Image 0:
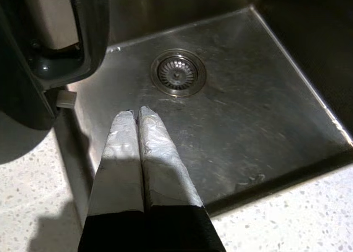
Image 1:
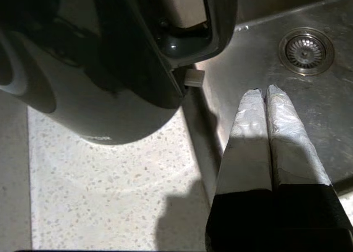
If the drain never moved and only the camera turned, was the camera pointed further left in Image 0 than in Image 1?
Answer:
no
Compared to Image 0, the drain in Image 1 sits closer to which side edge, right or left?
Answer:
right
